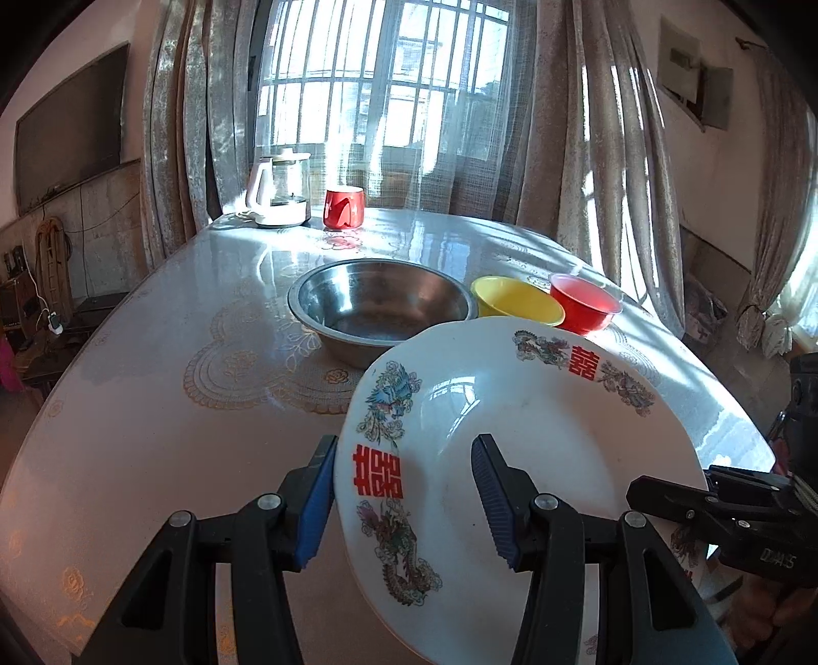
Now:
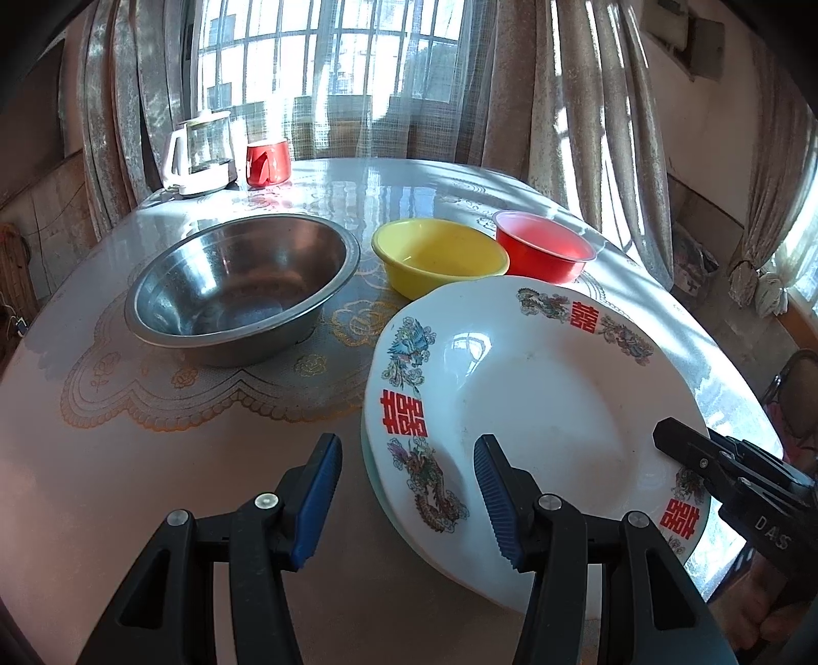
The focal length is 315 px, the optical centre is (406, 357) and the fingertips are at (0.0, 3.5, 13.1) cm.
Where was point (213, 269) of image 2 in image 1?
[352, 293]
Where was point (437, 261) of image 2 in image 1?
[510, 309]
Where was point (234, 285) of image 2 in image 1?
[365, 310]
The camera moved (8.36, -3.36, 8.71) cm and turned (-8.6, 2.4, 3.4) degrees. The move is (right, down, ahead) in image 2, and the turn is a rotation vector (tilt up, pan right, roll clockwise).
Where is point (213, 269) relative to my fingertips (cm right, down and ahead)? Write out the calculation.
In image 1: (352, 293)
Lens distortion: too large to triangulate
Depth ≈ 22.8 cm
Right of the camera ≈ -16.7 cm
Down from the camera ≈ -7.6 cm
From the fingertips = (right, down, depth) - fingertips = (-16.7, -7.6, 22.8) - (0.0, 3.5, 13.1) = (-16.7, -11.1, 9.7) cm
Between the fingers? no
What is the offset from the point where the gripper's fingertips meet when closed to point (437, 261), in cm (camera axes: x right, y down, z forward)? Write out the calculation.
In image 1: (510, 309)
Lens distortion: too large to triangulate
Depth ≈ 29.7 cm
Right of the camera ≈ 3.0 cm
Down from the camera ≈ -9.4 cm
From the fingertips = (right, down, depth) - fingertips = (3.0, -9.4, 29.7) - (0.0, 3.5, 13.1) = (3.0, -12.9, 16.6) cm
Between the fingers? no
